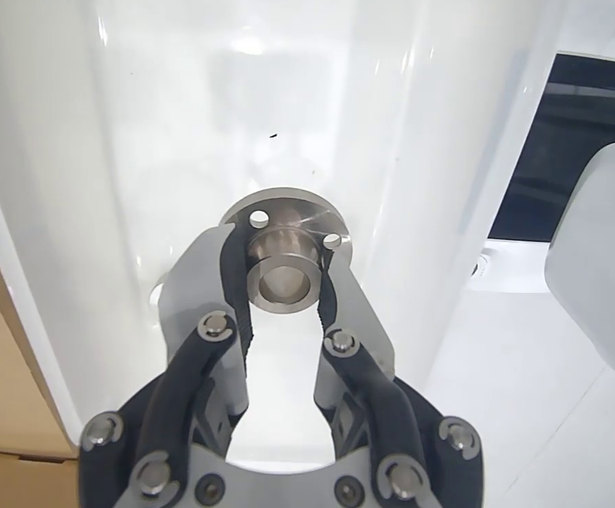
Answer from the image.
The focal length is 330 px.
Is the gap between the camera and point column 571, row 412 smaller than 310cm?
Yes.

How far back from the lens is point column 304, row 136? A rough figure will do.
20cm, roughly.

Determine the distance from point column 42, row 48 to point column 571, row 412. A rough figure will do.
approx 220cm

